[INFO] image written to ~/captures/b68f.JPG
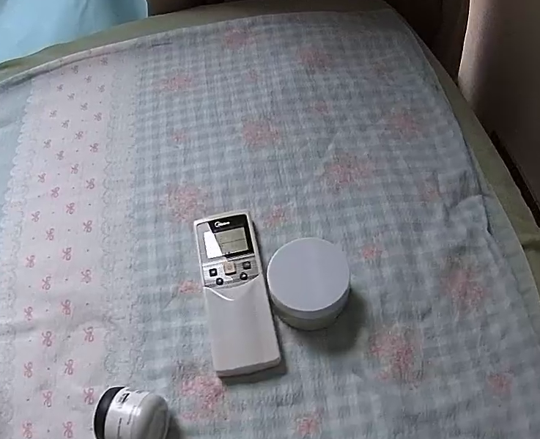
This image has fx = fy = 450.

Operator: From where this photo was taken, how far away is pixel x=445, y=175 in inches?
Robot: 17.9 in
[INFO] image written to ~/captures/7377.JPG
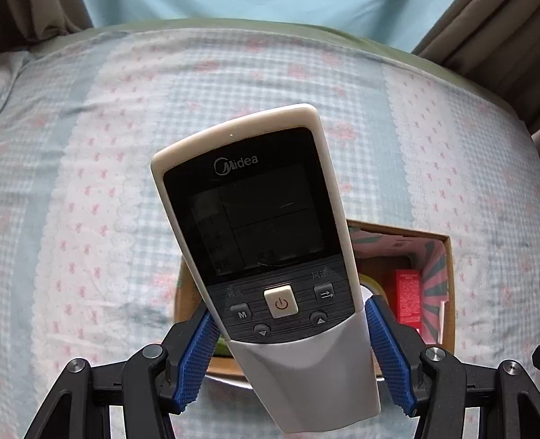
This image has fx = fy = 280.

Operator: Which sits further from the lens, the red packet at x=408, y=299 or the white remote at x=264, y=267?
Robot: the red packet
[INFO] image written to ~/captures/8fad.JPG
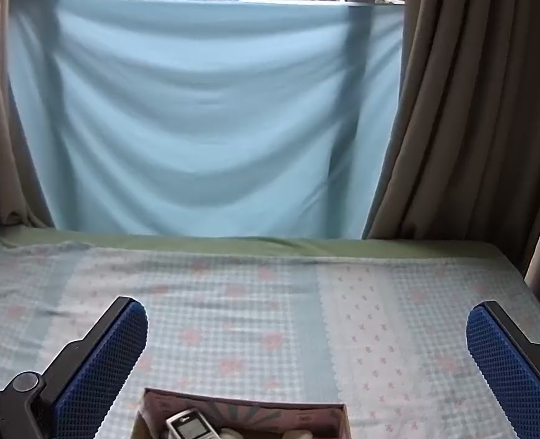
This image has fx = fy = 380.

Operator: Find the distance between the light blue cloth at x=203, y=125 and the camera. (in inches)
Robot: 41.5 in
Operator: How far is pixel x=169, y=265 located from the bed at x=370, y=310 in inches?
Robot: 19.3 in
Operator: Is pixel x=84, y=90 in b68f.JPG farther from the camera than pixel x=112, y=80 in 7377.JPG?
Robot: yes
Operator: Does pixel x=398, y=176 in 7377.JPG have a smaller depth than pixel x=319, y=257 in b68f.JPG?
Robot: no
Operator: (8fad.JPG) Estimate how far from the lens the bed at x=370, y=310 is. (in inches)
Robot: 32.5 in
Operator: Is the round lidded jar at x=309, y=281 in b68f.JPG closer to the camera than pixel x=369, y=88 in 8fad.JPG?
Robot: yes
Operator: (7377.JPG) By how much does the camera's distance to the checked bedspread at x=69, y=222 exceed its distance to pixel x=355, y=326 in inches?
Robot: 9.8 in
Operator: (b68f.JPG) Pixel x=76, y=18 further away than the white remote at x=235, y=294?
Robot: yes
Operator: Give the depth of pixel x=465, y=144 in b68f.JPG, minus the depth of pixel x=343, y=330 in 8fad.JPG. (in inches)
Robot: -12.1 in
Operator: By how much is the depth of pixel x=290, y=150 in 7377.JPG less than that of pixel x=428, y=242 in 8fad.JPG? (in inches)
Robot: 37.8 in
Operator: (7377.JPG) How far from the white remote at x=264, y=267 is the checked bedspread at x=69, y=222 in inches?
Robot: 15.7 in
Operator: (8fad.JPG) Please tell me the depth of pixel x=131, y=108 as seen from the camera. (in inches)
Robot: 40.4 in
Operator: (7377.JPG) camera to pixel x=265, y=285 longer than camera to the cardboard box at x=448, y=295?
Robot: no
